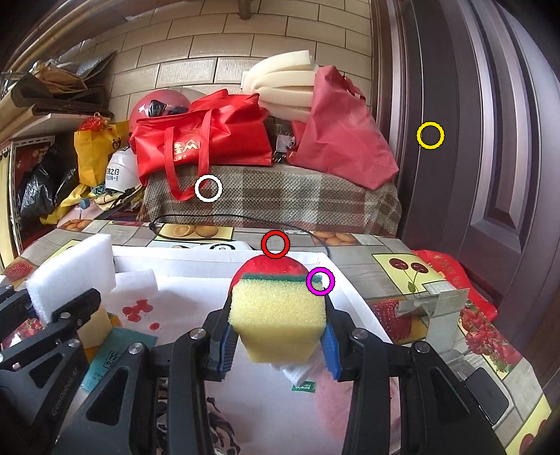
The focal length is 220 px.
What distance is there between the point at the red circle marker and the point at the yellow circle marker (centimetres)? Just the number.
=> 55.3
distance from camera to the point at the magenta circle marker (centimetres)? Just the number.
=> 10.0
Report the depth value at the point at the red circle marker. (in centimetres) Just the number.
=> 39.5
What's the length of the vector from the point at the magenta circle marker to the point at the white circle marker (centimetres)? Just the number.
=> 49.2
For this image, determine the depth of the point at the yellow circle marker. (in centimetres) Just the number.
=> 46.3
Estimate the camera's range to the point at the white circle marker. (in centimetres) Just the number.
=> 52.5
